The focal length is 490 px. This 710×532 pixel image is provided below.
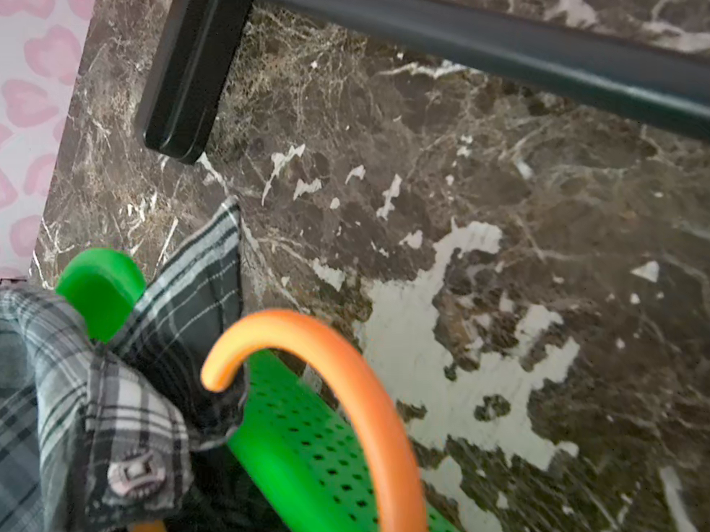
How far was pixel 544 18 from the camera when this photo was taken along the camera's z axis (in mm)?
199

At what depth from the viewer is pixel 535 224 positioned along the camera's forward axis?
19.6 cm

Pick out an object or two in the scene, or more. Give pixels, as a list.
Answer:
- hanger (404,486)

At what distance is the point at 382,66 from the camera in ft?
0.80

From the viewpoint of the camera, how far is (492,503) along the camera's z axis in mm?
198

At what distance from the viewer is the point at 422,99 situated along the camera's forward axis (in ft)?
0.75

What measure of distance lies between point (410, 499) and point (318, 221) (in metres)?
0.20

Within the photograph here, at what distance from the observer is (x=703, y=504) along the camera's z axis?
0.16m

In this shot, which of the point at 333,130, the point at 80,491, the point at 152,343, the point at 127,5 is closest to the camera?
the point at 80,491

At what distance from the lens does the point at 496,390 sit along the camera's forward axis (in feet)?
0.66

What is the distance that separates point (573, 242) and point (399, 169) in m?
0.08

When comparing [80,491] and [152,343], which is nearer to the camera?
[80,491]

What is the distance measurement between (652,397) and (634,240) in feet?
0.16

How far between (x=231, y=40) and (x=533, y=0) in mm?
190

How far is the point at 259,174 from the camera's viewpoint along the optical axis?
0.963 feet

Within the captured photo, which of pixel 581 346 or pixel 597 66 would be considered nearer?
pixel 597 66

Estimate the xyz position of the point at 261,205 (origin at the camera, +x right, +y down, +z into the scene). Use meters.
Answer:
(-0.059, -0.035, 0.291)

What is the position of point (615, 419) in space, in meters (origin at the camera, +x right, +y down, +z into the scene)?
(0.085, 0.047, 0.176)
